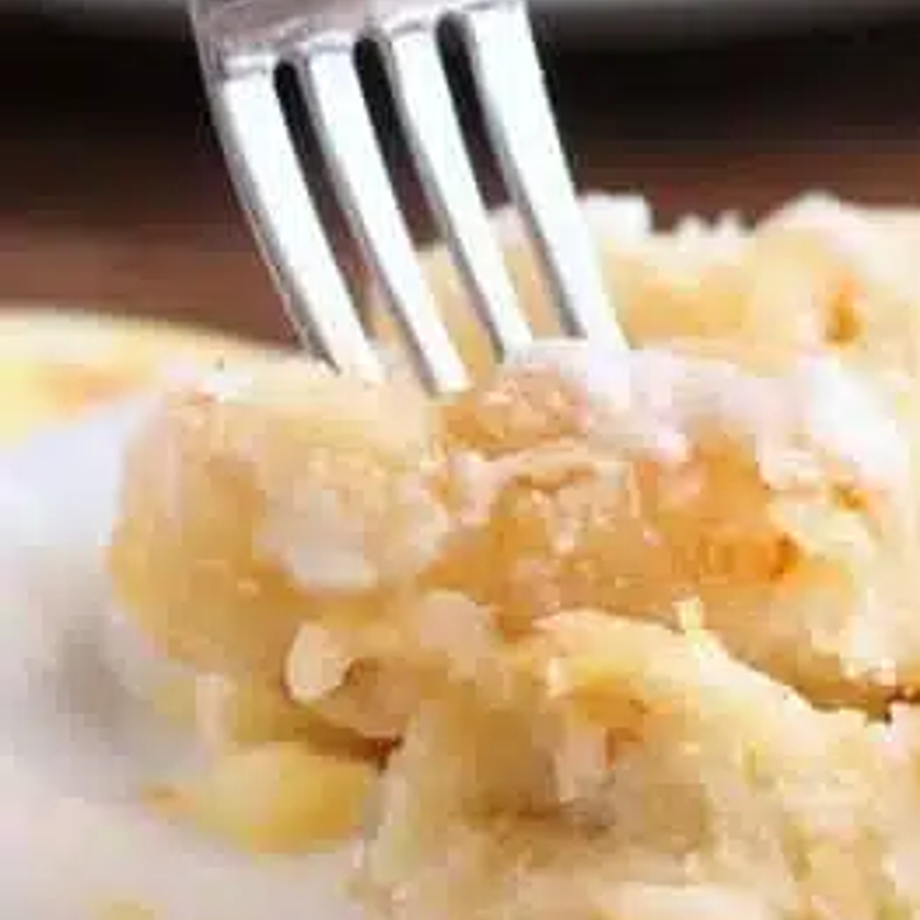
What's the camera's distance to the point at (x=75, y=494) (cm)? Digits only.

51.1

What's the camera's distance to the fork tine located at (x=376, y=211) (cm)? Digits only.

50.3

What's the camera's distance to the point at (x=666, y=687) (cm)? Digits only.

42.6

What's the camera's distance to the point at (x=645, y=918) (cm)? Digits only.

42.1

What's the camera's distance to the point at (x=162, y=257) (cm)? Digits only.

66.5

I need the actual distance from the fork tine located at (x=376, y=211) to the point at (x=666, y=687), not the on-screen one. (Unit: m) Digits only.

0.086

